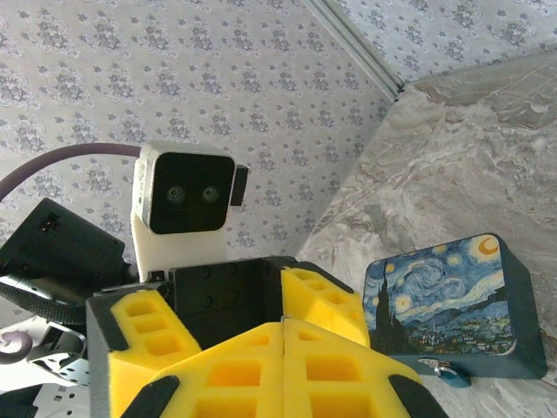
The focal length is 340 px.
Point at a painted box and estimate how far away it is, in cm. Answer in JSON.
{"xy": [453, 302], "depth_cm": 35.1}
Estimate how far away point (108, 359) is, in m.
0.102
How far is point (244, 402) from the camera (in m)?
0.059
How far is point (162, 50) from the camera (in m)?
0.660
